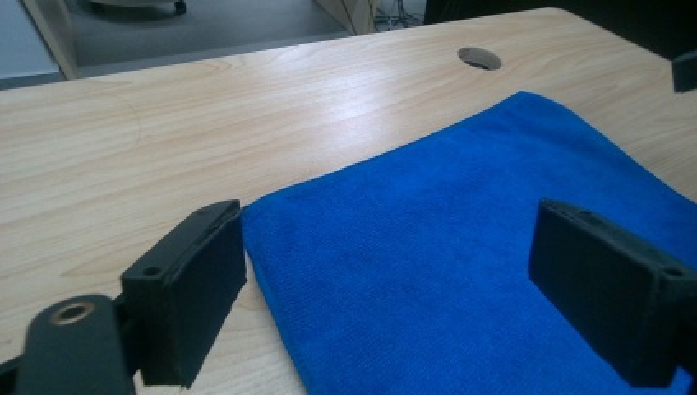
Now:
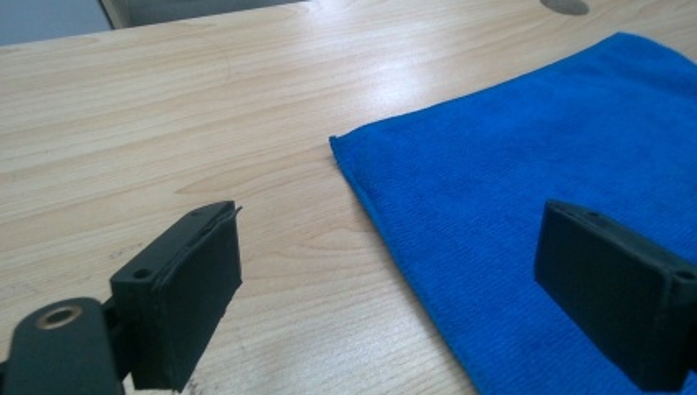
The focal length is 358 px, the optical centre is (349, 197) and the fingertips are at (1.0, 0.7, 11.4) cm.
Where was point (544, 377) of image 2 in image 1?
out of view
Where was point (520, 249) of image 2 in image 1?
[412, 320]
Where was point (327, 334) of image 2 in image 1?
out of view
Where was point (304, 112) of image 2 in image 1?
[213, 179]
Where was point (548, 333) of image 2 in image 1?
out of view
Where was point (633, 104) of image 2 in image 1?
[532, 161]
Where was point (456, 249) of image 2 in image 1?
[349, 325]
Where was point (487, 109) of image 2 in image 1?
[395, 170]
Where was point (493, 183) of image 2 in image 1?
[394, 250]
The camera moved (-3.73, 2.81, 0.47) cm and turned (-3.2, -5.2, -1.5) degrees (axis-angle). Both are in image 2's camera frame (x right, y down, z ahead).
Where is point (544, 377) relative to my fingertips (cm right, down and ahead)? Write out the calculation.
Same point in image 1: out of view, so can't triangulate
Depth ~ 14.0 cm
Right of the camera = (x - centre x) * depth / focal length = (544 - 349) * 14.0 / 358 = 7.6 cm
Down from the camera = (y - centre y) * depth / focal length = (377 - 197) * 14.0 / 358 = 7.0 cm
Offset = (right, down, depth) - fingertips = (7.6, 7.0, 14.0) - (1.0, 0.7, 11.4) = (6.6, 6.3, 2.6) cm
Between the fingers? no
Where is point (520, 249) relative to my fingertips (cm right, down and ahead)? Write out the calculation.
Same point in image 1: (412, 320)
Lens distortion: small
Corrected for the turn = (412, 320) rotated by (3.2, 5.2, 1.5) degrees = (442, 302)
Shift in x = 442 - 520 = -78 px
Pixels from centre = 442 - 349 = 93 px
Depth = (focal length * move right - pixels from centre * move ahead) / shift = (358 * (-3.73) - 93 * 0.47) / (-78) = (-1335.34 - 43.71) / (-78) = -1379.05 / (-78) = 17.7 cm
Right of the camera = (x - centre x) * depth / focal length = (520 - 349) * 17.7 / 358 = 8.5 cm
Down from the camera = (y - centre y) * depth / focal length = (249 - 197) * 17.7 / 358 = 2.6 cm
Offset = (right, down, depth) - fingertips = (8.5, 2.6, 17.7) - (1.0, 0.7, 11.4) = (7.5, 1.9, 6.3) cm
Between the fingers? no
